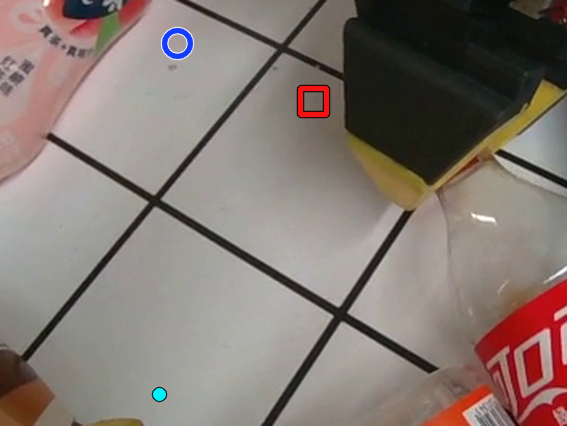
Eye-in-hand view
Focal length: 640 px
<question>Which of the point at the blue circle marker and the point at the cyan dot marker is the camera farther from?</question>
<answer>The point at the blue circle marker</answer>
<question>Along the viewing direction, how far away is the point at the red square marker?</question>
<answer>30.2 cm</answer>
